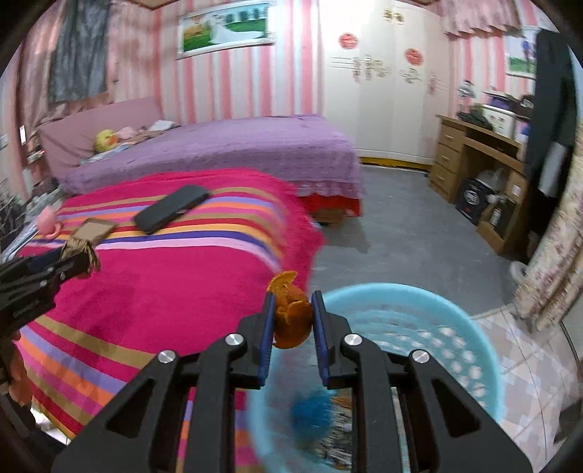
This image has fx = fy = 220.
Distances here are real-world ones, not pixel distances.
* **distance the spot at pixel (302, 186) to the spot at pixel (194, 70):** 264 cm
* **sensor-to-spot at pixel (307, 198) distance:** 110 cm
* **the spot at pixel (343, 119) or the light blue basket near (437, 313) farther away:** the spot at pixel (343, 119)
